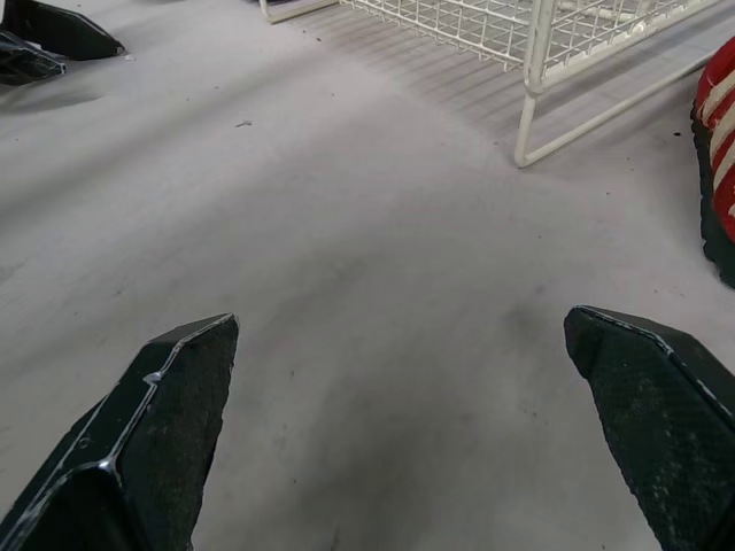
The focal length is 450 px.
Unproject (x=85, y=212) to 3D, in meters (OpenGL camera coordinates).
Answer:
(-0.114, 0.027, -0.183)

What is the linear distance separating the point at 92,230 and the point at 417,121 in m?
0.142

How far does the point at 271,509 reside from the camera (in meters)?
0.100

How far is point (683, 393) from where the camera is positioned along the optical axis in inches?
2.63

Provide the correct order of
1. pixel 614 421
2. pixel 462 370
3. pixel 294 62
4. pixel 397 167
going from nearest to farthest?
1. pixel 614 421
2. pixel 462 370
3. pixel 397 167
4. pixel 294 62

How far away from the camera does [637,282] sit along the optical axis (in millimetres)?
128

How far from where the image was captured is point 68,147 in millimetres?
220

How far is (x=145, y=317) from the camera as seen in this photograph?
0.142 m

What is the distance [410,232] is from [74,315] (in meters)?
0.114

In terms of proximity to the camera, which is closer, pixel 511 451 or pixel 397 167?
pixel 511 451

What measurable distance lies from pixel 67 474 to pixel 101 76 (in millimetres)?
290

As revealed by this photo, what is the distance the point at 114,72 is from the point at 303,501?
0.931 feet

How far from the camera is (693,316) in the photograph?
0.120 metres

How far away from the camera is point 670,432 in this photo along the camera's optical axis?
0.069m

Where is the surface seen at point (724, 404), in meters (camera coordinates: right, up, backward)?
(0.049, -0.017, -0.061)

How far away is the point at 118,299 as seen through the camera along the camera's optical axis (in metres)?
0.149

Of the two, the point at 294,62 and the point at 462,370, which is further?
the point at 294,62

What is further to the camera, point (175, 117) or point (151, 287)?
point (175, 117)

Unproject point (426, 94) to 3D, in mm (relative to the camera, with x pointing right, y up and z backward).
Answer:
(30, 89, -215)

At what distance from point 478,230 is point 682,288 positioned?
0.200 ft

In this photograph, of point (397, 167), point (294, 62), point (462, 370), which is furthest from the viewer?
point (294, 62)

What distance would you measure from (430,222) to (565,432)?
0.080 m

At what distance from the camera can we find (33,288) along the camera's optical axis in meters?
0.157
